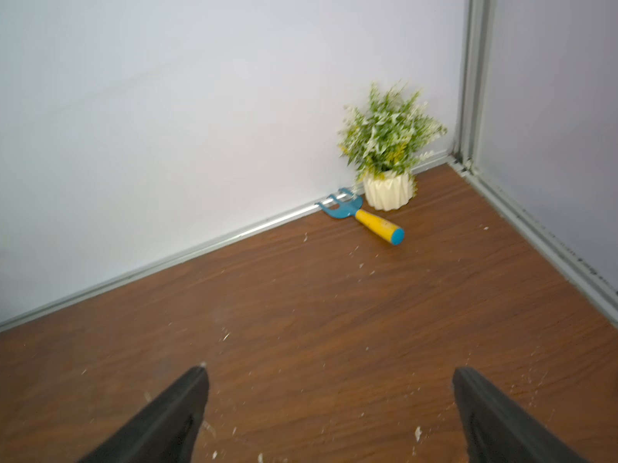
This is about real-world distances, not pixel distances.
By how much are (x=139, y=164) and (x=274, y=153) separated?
23.2 cm

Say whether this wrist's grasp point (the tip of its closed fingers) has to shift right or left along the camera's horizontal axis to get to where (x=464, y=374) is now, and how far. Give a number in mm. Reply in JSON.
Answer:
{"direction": "right", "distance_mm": 49}

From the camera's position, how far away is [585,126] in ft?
0.935

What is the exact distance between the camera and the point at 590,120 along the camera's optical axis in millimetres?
278

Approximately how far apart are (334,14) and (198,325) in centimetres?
49.0

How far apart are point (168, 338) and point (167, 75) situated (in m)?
0.381

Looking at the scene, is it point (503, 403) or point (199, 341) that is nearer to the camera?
point (503, 403)

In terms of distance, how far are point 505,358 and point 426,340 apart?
79mm

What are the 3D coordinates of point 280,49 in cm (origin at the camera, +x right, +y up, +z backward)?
(-4.1, 25.1, -38.8)

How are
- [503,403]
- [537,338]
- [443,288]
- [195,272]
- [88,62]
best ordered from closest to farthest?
[503,403]
[537,338]
[443,288]
[88,62]
[195,272]

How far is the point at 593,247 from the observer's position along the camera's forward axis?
320mm

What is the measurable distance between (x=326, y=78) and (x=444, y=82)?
0.209 meters

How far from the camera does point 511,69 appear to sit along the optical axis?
36.3 cm

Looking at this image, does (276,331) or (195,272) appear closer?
(276,331)

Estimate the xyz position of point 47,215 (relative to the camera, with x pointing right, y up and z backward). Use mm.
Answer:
(-477, 27, -497)

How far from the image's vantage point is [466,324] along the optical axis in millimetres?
306

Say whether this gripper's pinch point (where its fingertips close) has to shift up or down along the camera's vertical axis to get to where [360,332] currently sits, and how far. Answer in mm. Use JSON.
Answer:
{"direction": "down", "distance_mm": 74}

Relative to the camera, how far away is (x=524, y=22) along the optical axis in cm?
32.3

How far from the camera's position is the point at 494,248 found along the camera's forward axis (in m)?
0.361

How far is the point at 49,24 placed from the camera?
344 mm

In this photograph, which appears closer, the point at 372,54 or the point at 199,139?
the point at 372,54

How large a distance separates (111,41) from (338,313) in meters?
0.462

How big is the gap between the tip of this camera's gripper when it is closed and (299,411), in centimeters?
25.1

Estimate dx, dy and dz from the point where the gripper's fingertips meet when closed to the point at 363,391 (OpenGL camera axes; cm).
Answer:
(5.8, -11.9, -19.7)

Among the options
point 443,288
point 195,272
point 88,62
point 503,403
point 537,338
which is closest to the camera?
point 503,403

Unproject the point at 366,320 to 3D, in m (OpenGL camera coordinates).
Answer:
(0.079, -0.113, -0.348)

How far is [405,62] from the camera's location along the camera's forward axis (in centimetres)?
41.7
